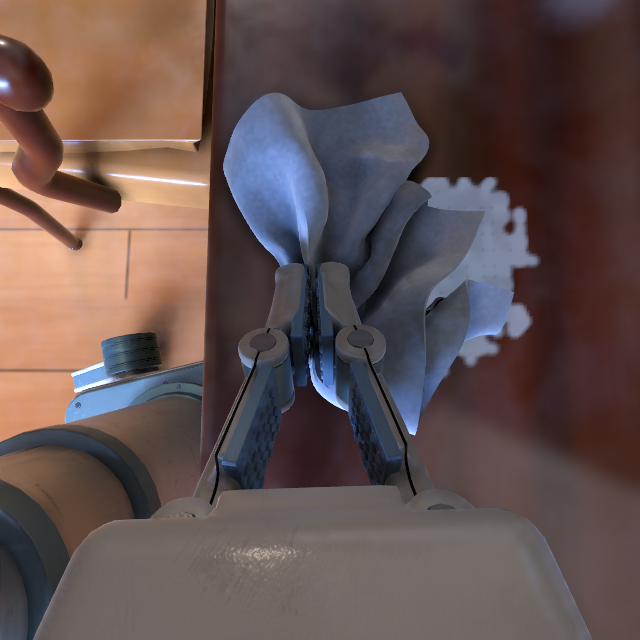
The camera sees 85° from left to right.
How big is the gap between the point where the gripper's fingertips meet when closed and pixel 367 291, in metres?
0.026

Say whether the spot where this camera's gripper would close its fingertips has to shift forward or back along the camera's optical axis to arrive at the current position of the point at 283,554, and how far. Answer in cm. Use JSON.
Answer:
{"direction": "back", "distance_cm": 8.8}

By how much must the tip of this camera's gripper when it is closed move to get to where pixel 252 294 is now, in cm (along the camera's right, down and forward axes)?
(-2.8, -0.7, 2.2)

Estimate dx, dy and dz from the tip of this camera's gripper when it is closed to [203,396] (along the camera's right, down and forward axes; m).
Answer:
(-0.050, 0.039, 0.020)

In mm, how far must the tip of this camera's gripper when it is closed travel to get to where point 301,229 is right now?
33

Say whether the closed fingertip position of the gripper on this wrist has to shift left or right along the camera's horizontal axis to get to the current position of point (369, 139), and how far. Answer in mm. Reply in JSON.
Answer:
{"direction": "right", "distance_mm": 26}

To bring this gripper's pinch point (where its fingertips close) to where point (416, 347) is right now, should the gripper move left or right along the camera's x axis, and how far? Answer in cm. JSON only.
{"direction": "right", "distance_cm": 3.6}

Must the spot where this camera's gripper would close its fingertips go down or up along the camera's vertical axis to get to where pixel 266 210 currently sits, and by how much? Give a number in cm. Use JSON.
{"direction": "up", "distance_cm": 4.3}

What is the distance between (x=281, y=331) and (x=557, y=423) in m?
0.130

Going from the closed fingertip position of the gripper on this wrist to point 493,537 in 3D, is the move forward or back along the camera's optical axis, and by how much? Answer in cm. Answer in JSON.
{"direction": "back", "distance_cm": 8.7}

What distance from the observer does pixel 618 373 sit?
15.3cm

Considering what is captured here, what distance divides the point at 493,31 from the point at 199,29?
0.448 meters

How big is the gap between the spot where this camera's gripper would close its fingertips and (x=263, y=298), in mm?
32

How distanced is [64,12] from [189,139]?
25.0cm

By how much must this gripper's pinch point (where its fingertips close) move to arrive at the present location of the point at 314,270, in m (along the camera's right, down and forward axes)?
(0.000, -0.017, 0.014)

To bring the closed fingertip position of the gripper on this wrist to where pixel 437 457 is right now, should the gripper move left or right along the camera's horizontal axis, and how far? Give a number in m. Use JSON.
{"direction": "right", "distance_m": 0.053}

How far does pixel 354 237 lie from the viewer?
5.87 inches

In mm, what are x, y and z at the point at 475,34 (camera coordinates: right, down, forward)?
(76, -139, 169)

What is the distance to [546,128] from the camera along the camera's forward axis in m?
0.164

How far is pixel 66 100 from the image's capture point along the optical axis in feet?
1.479
